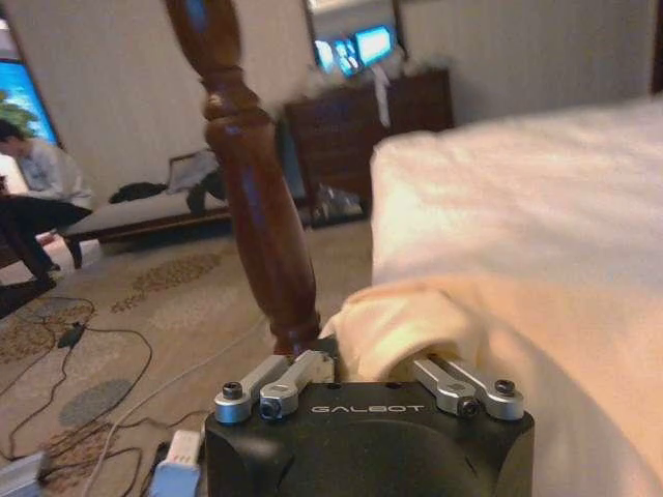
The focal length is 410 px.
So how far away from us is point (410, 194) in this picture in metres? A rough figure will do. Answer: Close to 0.8 metres.
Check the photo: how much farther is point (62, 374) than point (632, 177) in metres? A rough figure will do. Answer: Something like 1.1 metres.
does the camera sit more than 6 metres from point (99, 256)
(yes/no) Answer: No.
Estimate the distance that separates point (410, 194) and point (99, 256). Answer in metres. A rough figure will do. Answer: My estimate is 3.4 metres.
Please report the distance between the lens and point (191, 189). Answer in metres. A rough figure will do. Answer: It's 3.0 metres away.
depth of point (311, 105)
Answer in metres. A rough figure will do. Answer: Estimated at 2.9 metres.
